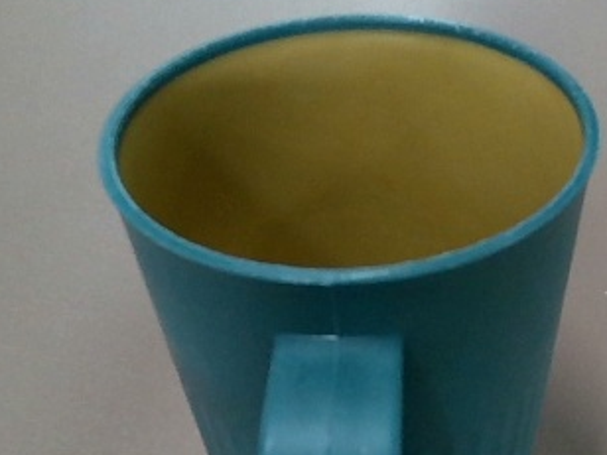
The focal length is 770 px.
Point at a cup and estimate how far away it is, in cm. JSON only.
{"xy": [349, 190], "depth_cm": 16.3}
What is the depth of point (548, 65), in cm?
13.1
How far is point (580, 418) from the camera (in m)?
0.21
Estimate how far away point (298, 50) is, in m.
0.14
